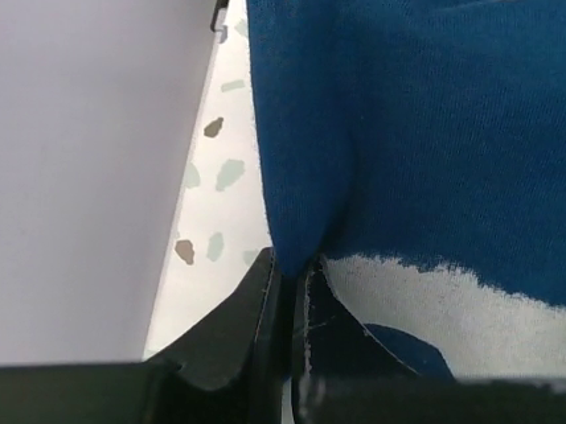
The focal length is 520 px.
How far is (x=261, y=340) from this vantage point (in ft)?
0.282

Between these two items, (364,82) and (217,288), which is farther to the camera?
(217,288)

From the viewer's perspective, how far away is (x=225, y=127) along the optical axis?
207 millimetres

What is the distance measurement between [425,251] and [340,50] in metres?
0.064

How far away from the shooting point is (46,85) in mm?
183

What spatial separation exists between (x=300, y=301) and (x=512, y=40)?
92 millimetres

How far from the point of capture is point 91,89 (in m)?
0.199

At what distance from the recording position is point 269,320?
3.74 inches

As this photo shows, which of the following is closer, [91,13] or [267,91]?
[267,91]

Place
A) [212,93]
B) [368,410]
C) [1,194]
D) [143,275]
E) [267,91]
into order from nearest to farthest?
[368,410] < [267,91] < [1,194] < [212,93] < [143,275]

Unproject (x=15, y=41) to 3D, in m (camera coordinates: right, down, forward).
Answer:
(-0.087, -0.055, 0.169)

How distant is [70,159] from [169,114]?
50mm

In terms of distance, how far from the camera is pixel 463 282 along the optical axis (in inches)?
5.88

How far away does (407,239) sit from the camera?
15.4cm

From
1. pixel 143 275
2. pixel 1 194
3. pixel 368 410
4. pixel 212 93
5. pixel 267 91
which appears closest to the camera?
pixel 368 410

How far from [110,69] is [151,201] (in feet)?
0.201

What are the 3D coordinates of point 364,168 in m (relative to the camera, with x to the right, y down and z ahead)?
(0.024, -0.013, 0.153)

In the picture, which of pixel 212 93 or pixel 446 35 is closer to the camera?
pixel 446 35

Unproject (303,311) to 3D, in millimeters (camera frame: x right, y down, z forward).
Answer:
(4, 19, 99)

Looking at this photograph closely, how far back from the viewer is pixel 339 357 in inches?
3.05

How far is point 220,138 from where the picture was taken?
0.682 feet

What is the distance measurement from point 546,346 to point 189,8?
0.191 metres

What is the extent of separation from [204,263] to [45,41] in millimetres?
99
